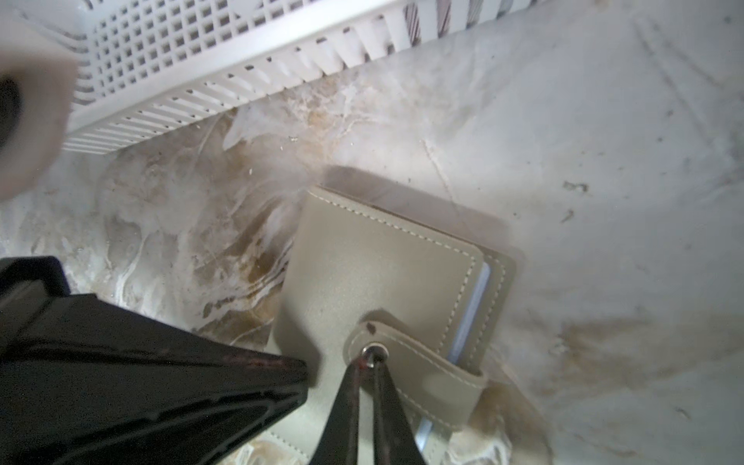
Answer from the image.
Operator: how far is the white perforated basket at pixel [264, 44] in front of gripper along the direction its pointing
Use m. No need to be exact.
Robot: approximately 0.03 meters
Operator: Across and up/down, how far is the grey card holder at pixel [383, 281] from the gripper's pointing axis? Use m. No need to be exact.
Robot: 0.01 meters right, 0.03 meters up
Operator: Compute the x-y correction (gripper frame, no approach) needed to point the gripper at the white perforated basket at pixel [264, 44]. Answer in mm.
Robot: 30 millimeters left, 99 millimeters up
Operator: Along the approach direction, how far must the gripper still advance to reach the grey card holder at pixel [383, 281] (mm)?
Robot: approximately 14 millimeters
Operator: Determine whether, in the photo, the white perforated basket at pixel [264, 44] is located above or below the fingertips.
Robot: above
